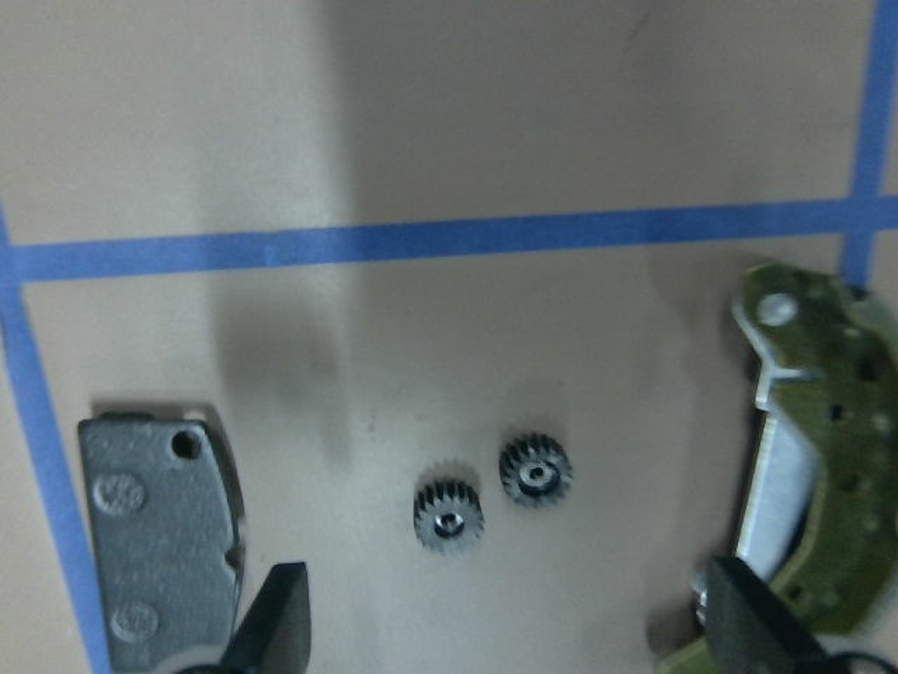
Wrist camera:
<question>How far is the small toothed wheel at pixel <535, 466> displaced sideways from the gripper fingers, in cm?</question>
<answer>1.3 cm right</answer>
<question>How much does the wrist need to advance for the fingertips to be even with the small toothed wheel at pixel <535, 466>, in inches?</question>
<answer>1.6 in</answer>
